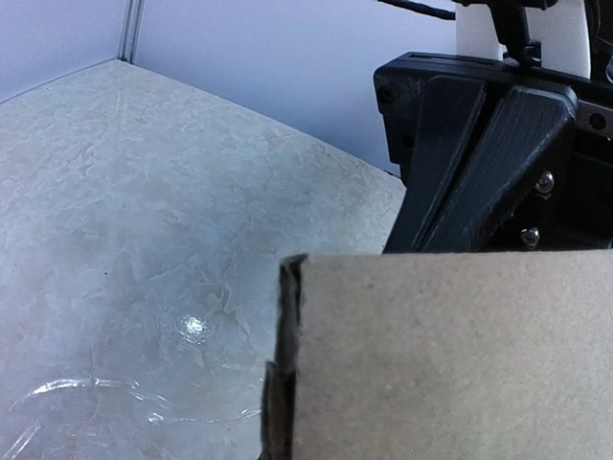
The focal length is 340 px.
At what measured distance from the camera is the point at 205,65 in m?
0.63

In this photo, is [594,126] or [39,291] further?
[39,291]

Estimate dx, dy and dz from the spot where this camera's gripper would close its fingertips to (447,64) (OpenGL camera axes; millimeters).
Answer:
(45, 105, -2)

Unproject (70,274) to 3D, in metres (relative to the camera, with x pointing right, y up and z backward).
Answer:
(-0.204, -0.038, -0.240)

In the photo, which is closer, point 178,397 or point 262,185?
point 178,397

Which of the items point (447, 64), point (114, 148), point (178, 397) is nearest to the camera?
point (447, 64)

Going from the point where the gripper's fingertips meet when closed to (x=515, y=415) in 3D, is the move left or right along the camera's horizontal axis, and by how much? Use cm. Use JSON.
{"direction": "right", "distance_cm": 2.8}

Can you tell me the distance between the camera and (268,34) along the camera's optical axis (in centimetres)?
55.7

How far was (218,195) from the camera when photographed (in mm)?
380

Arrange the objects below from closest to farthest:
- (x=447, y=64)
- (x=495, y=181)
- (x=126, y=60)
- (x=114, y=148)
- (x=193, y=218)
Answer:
(x=495, y=181) → (x=447, y=64) → (x=193, y=218) → (x=114, y=148) → (x=126, y=60)

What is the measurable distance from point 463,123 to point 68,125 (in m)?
0.49

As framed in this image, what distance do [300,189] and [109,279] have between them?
0.877 ft

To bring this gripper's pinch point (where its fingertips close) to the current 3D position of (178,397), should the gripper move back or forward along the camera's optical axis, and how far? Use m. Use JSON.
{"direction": "forward", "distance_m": 0.115}

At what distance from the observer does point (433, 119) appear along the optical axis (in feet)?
0.27

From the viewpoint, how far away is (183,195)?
360 millimetres

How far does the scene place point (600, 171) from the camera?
0.248ft

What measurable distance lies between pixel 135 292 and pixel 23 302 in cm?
10.2

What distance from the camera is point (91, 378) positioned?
0.19m

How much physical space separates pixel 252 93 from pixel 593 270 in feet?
2.21

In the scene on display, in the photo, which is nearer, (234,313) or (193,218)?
(234,313)

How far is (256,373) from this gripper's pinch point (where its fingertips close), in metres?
0.17

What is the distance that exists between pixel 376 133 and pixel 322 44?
0.19 metres

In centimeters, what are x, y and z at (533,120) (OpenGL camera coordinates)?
(5.6, 2.7, -6.7)

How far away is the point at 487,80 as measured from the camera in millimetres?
80

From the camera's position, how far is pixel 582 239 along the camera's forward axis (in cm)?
8.8

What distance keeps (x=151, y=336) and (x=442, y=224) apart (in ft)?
0.78

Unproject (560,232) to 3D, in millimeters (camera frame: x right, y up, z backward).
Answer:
(85, -1, -92)
